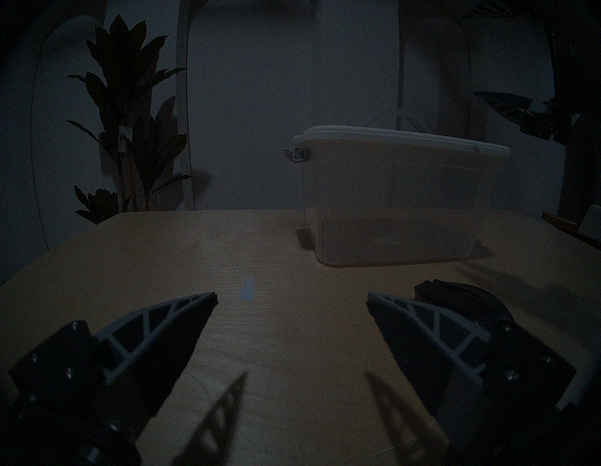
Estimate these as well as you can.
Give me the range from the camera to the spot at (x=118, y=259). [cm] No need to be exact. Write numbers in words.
Thirty centimetres
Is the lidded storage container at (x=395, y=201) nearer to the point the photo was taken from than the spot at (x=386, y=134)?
No
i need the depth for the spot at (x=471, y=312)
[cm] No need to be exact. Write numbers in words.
Sixteen centimetres
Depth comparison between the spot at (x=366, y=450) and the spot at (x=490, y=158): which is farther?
The spot at (x=490, y=158)
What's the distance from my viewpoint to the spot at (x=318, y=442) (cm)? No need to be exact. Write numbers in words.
Eleven centimetres
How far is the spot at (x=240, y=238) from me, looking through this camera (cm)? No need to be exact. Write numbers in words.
Thirty-nine centimetres
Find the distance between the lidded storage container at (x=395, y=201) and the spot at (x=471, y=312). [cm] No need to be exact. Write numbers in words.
Sixteen centimetres
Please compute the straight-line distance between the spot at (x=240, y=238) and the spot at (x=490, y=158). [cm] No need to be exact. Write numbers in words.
Thirty-nine centimetres
